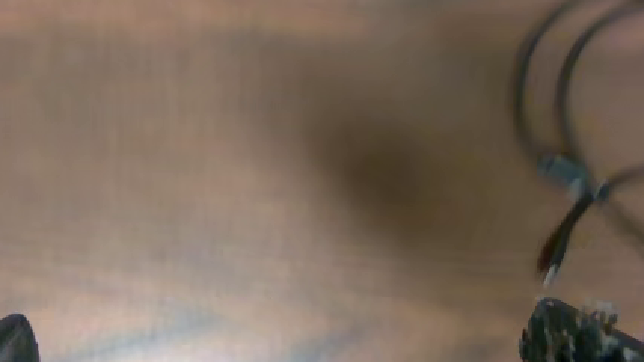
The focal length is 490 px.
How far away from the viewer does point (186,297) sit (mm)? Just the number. 273
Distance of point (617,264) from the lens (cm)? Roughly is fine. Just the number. 29
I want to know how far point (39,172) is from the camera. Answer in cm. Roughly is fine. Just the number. 29
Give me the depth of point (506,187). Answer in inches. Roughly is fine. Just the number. 12
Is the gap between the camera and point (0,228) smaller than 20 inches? yes
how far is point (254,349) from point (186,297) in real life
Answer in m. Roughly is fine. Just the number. 0.05
